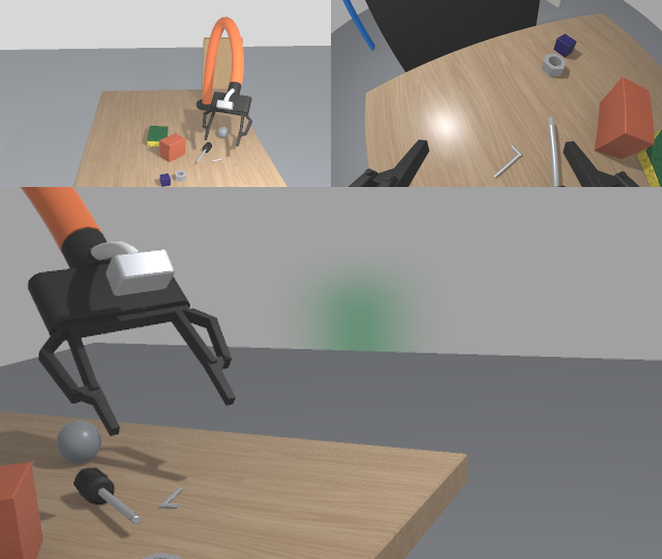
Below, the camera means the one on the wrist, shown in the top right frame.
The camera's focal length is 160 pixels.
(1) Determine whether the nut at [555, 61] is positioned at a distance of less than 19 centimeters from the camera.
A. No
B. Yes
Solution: A
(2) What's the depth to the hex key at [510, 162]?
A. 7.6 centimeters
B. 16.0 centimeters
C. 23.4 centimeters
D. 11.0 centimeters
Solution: B
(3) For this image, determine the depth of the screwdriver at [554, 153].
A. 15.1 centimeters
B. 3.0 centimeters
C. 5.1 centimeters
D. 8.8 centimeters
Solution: A
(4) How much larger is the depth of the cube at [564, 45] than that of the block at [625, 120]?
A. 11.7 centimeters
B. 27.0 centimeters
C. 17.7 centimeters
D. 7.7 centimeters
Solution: A
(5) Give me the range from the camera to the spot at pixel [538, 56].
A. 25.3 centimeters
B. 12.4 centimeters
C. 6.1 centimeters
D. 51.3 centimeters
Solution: A
